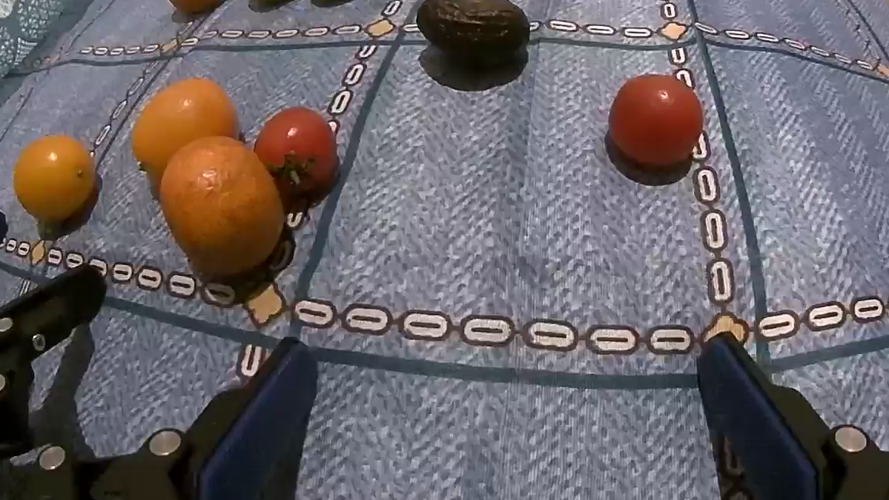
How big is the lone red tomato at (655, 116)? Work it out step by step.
True span ≈ 3.0 cm
Edge pixels: (654, 173), (657, 74)
Span in pixels = √((657 − 654)² + (173 − 74)²) = 99 px
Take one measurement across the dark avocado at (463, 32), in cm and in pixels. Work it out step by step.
True span ≈ 4.0 cm
Edge pixels: (419, 29), (529, 38)
Span in pixels = √((529 − 419)² + (38 − 29)²) = 110 px
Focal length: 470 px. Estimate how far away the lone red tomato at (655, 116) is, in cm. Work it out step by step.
Depth = focal length × true span ÷ span in pixels = 470 × 3.0 ÷ 99 = 14.2 cm
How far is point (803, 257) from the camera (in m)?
0.119
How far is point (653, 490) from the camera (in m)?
0.090
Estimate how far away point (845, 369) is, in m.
0.097
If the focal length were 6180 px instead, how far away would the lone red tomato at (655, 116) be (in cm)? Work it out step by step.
Depth = focal length × true span ÷ span in pixels = 6180 × 3.0 ÷ 99 = 187.3 cm
